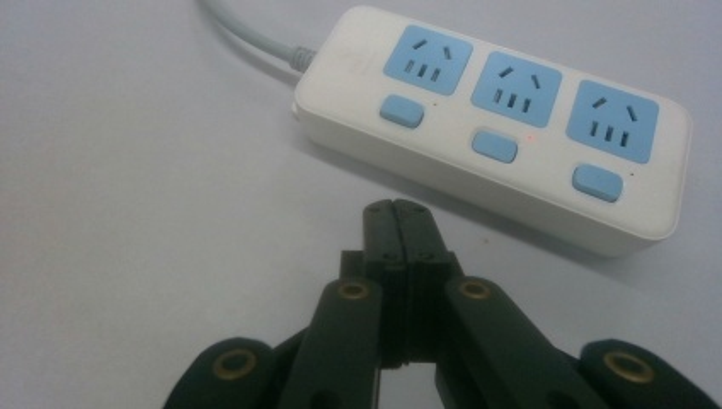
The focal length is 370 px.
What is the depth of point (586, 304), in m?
0.16
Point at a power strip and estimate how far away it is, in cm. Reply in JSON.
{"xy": [501, 120], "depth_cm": 15.8}
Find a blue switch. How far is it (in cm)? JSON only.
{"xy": [496, 147], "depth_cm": 15.3}
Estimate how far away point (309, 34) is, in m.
0.22
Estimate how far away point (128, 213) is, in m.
0.18
